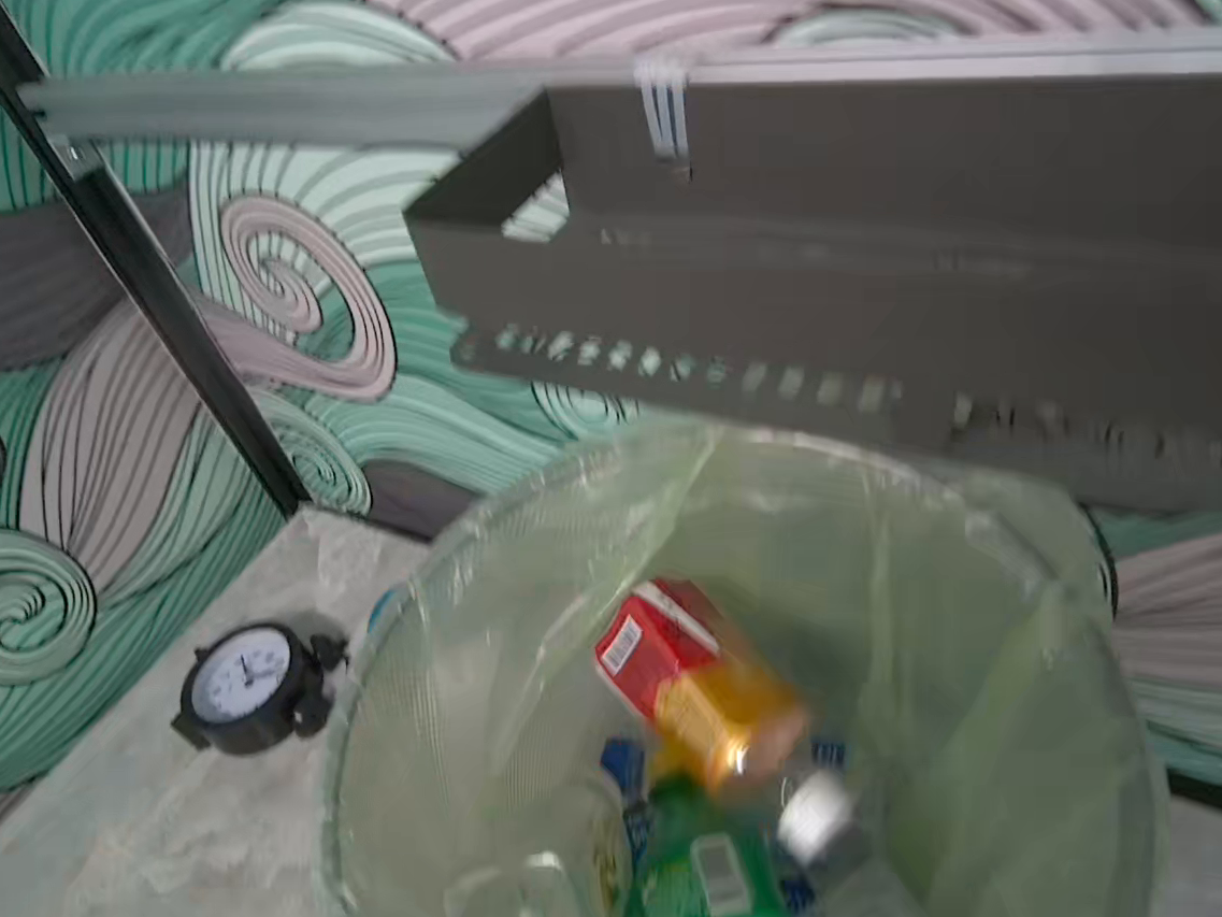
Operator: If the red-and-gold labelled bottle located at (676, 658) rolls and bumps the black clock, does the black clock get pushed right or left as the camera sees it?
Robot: Left
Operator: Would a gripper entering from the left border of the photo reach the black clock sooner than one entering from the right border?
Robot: Yes
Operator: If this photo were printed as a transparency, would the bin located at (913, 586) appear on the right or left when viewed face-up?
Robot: Right
